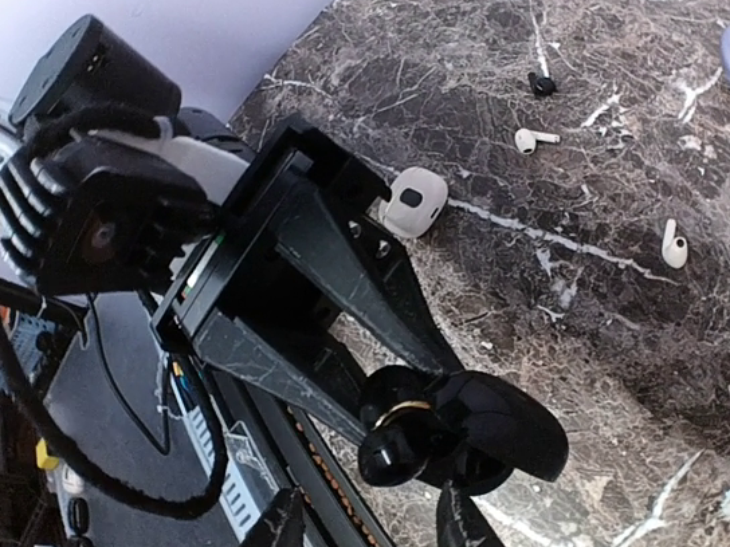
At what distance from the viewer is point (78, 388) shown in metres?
0.599

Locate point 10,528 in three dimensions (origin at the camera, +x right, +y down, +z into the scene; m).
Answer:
(-2.515, 1.799, 2.222)

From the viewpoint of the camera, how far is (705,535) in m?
0.170

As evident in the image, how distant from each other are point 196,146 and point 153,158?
28mm

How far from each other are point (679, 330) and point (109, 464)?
1.992 feet

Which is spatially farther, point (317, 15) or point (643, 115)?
point (317, 15)

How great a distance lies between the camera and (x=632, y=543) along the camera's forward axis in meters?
0.192

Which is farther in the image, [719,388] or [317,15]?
[317,15]

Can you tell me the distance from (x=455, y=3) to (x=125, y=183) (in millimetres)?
434

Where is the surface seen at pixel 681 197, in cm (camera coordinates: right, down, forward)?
(19.7, -4.8, 23.8)

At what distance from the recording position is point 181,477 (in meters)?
0.401

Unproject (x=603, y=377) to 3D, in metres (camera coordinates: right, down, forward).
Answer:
(0.137, 0.060, 0.236)

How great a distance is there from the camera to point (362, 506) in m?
0.293

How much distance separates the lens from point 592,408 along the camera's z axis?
0.233 m

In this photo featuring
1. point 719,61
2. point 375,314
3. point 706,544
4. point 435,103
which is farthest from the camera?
point 435,103

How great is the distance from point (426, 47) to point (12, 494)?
3796 millimetres

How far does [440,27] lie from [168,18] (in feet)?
1.138

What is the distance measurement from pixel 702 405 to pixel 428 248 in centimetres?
21.4

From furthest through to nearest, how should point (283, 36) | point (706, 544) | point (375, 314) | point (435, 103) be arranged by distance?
point (283, 36)
point (435, 103)
point (706, 544)
point (375, 314)

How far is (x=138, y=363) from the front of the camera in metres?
0.507

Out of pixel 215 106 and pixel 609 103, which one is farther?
pixel 215 106

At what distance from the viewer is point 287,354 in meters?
0.141

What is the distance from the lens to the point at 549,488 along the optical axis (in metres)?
0.231
